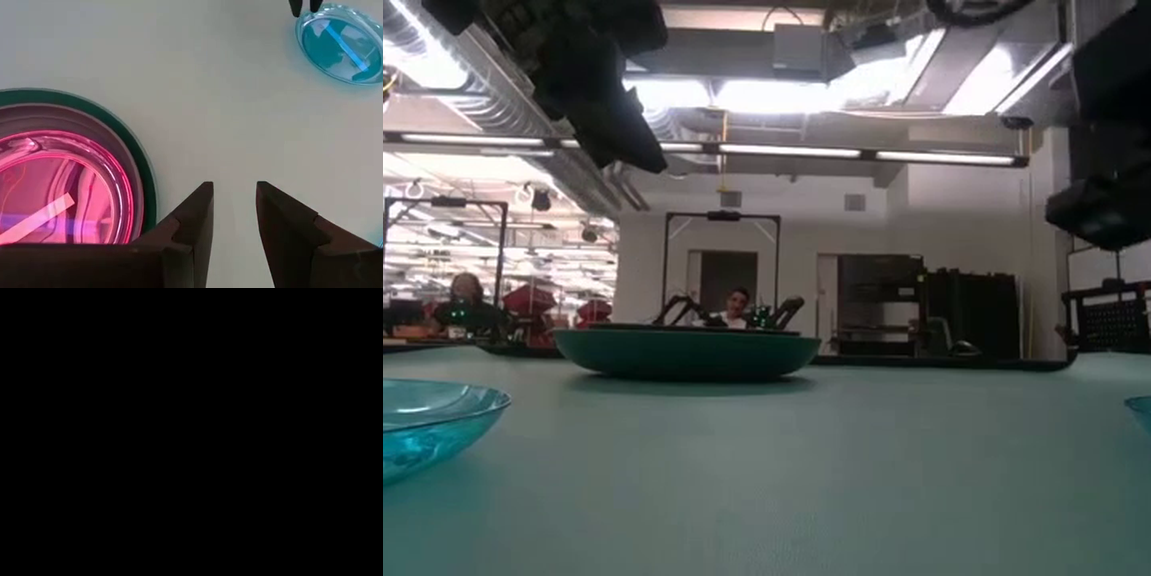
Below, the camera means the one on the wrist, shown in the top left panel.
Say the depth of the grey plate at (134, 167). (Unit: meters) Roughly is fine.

0.23 meters

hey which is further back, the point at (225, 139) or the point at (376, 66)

the point at (376, 66)

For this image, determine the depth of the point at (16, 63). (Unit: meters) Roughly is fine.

0.31 meters

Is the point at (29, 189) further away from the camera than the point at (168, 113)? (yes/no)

no

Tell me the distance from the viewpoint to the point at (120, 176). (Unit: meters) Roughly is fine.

0.23 meters

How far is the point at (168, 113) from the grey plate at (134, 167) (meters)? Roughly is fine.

0.09 meters

